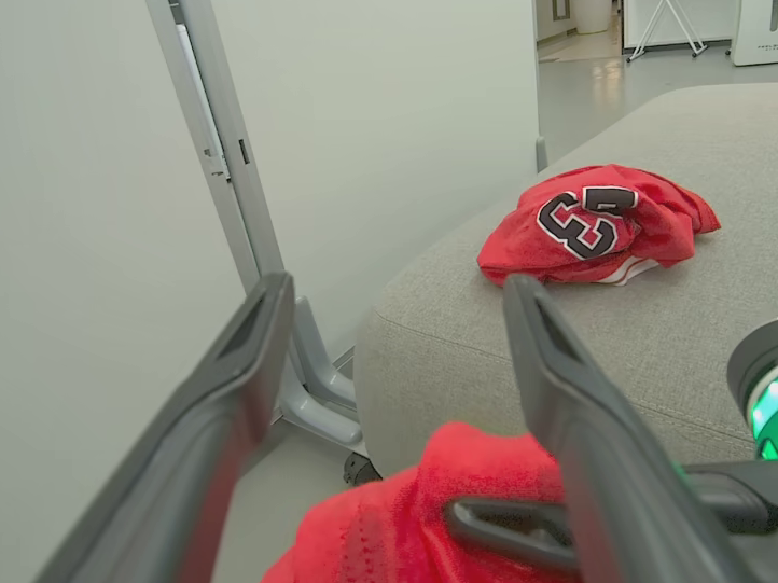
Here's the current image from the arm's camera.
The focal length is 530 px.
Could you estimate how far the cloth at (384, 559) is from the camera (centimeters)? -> Close to 12.7 cm.
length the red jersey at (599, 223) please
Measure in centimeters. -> 20.9 cm, roughly.
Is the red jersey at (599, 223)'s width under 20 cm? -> Yes.
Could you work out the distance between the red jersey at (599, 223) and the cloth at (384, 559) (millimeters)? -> It's about 393 mm.
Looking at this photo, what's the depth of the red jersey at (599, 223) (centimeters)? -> That's 45.7 cm.
